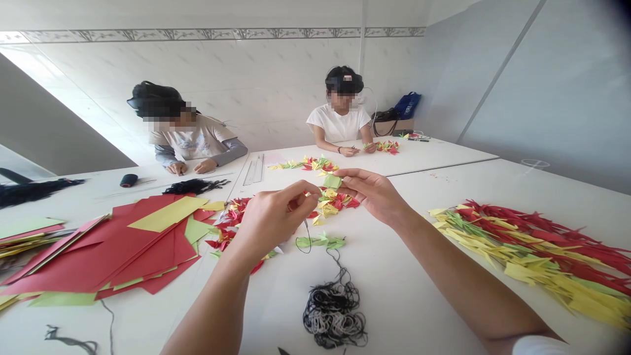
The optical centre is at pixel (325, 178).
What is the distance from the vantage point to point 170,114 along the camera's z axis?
81.8cm

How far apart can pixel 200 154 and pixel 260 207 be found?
45.13 inches

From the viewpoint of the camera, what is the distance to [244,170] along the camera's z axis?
2.621ft

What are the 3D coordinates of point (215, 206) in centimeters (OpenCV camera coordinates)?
(-38.4, 13.1, 54.4)

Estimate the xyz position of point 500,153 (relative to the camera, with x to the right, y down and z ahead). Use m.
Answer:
(1.522, -0.283, 1.354)

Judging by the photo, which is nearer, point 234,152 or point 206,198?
point 206,198

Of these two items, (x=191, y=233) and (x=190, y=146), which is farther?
(x=190, y=146)

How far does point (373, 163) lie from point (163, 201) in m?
0.865

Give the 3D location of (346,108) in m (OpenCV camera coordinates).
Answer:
(0.144, -0.650, 1.106)

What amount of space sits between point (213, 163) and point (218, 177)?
15.2 centimetres

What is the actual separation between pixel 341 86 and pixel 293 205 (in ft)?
2.883

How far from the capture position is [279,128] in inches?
75.80

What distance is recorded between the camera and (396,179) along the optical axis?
67.1 centimetres

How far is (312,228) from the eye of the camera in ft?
1.401

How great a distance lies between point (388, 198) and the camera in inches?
8.79

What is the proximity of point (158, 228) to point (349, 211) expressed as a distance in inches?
21.91

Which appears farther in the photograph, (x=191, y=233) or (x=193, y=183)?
(x=193, y=183)

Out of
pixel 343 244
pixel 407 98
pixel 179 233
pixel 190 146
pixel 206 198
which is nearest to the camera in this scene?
pixel 343 244

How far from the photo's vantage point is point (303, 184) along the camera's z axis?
20.2cm

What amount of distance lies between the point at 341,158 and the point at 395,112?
1.622 m

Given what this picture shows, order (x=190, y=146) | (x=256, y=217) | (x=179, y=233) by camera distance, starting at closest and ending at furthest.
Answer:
1. (x=256, y=217)
2. (x=179, y=233)
3. (x=190, y=146)

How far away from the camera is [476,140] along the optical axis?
4.537 ft

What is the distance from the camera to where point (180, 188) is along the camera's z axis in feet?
1.988
